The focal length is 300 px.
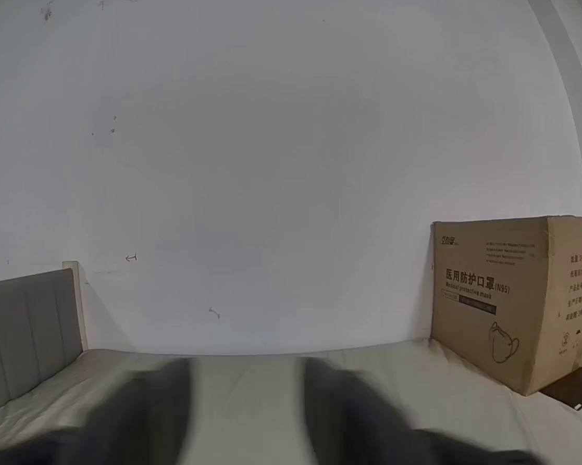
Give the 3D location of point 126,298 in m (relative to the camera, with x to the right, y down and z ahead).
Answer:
(-0.659, 0.270, 1.048)

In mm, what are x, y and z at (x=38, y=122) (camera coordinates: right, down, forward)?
(-1182, -543, 989)

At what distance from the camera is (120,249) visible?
1.05m

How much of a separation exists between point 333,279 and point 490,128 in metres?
1.08

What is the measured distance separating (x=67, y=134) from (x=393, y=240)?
1.49 metres

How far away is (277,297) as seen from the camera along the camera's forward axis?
111.3cm

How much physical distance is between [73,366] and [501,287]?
58.59 inches

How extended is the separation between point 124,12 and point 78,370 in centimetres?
164.1

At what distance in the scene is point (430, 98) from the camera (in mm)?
1180

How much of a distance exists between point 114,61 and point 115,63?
0.80 inches

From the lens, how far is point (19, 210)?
0.98 meters

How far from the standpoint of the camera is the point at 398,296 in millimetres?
1167

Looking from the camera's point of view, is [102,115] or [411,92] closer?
[102,115]

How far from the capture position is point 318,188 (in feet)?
3.71

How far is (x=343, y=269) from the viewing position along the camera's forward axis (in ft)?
3.74

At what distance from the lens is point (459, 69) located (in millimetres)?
1196

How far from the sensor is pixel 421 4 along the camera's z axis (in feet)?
3.88

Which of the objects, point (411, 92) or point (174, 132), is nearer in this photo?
point (174, 132)

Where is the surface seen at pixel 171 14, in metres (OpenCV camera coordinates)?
(-0.526, -1.042, 1.068)

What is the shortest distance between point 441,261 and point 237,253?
0.83m
